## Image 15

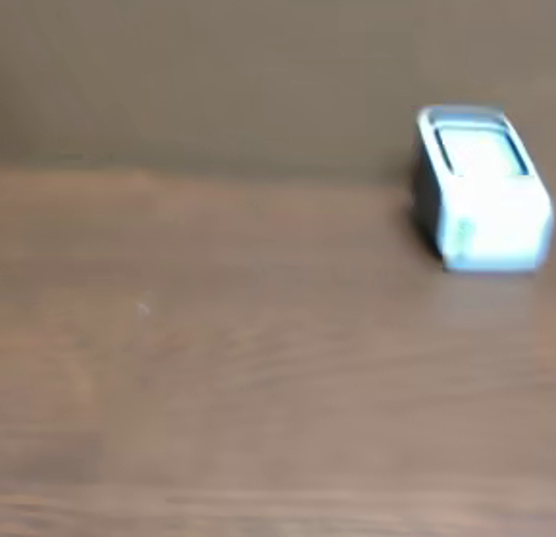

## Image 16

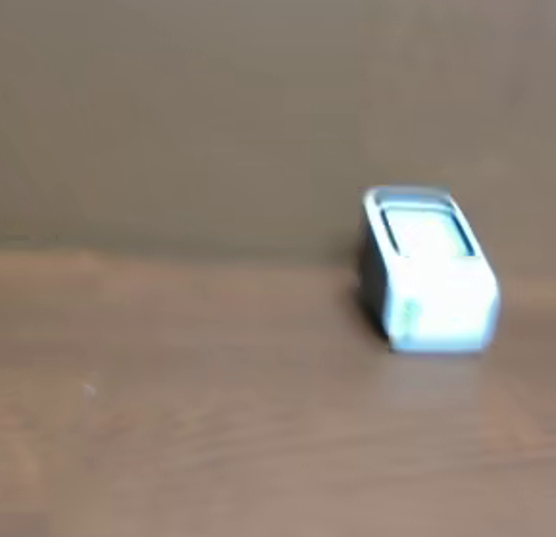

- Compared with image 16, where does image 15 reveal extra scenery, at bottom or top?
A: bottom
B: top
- A
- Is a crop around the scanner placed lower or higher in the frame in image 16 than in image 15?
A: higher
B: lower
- B
